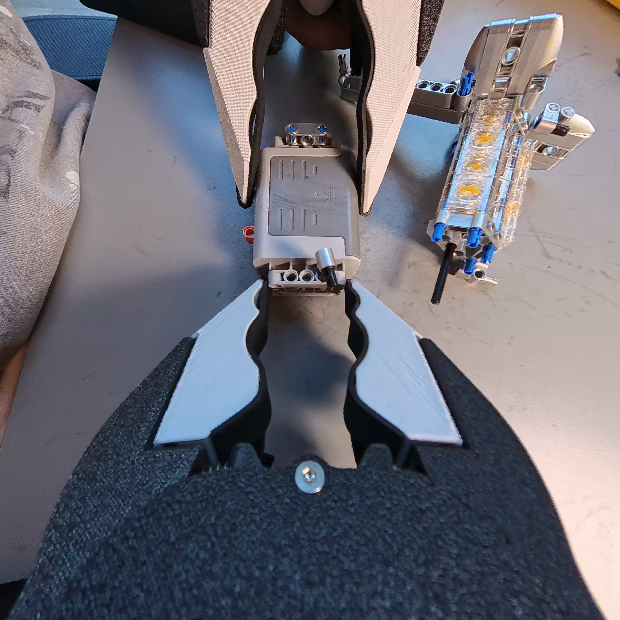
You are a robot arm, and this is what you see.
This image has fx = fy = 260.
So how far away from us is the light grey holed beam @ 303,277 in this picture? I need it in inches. 5.3 inches.
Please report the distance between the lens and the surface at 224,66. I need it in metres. 0.112 metres.
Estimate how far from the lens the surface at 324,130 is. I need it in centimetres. 14.3 centimetres.
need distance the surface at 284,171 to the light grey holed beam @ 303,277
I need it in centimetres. 5.8 centimetres.
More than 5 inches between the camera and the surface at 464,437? No.
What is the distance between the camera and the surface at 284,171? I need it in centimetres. 13.9 centimetres.
